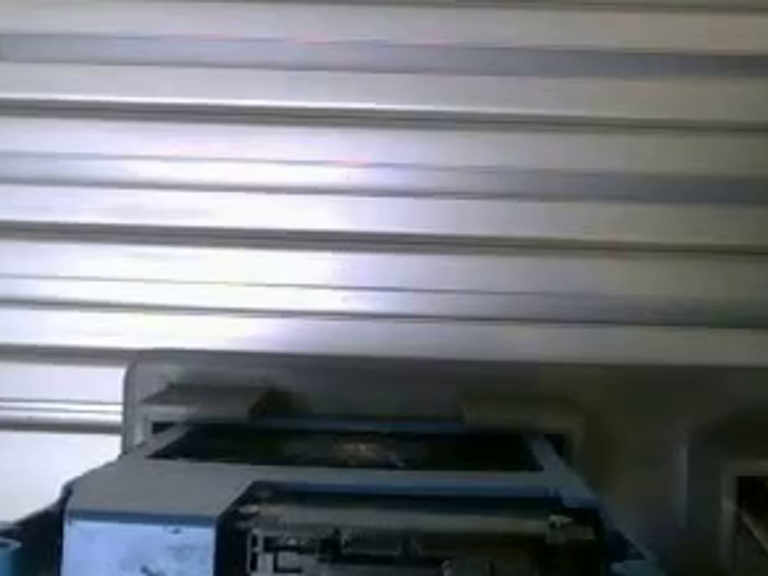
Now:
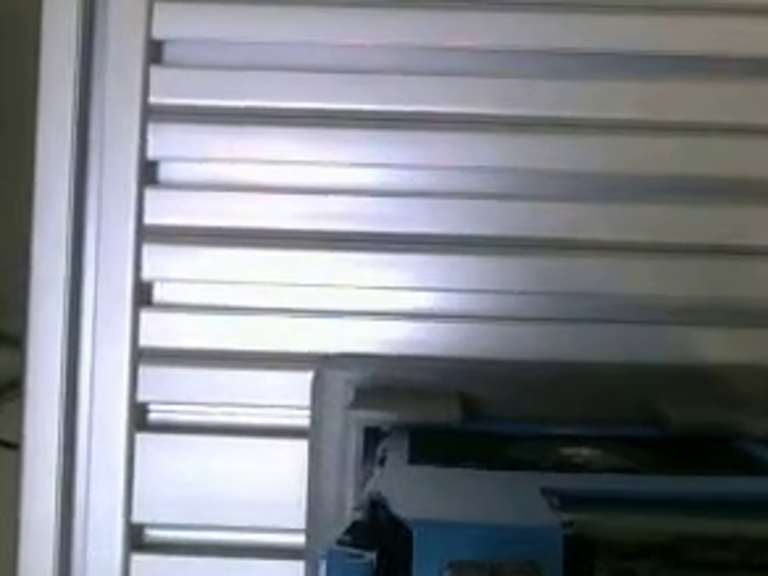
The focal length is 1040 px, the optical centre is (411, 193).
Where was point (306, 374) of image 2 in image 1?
[120, 370]
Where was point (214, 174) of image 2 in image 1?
[36, 169]
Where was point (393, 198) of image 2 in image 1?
[215, 192]
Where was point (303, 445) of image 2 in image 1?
[117, 441]
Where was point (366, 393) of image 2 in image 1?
[172, 388]
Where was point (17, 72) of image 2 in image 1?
out of view
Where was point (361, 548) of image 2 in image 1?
[12, 538]
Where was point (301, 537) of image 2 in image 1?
hidden
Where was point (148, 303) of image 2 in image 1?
out of view
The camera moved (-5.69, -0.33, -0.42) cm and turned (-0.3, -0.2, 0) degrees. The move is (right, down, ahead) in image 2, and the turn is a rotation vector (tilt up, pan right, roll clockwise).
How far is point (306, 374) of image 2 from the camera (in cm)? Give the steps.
Same point in image 1: (120, 370)
Lens distortion: small
Corrected for the turn = (120, 370) rotated by (0.3, 0.2, 0) degrees = (124, 364)
Disparity in x = 124 − 306 = -182 px
Pixels from centre = 124 − 411 = -287 px
Depth = (focal length × move right − pixels from centre × move ahead) / disparity = (1040 × (-5.69) − (-287) × (-0.42)) / (-182) = (-5917.6 − 120.54) / (-182) = -6038.14 / (-182) = 33.2 cm
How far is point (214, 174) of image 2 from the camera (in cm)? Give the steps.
Same point in image 1: (36, 169)
Lens distortion: small
Corrected for the turn = (36, 169) rotated by (0.3, 0.2, 0) degrees = (40, 164)
Disparity in x = 40 − 214 = -174 px
Pixels from centre = 40 − 411 = -371 px
Depth = (focal length × move right − pixels from centre × move ahead) / disparity = (1040 × (-5.69) − (-371) × (-0.42)) / (-174) = (-5917.6 − 155.82) / (-174) = -6073.42 / (-174) = 34.9 cm
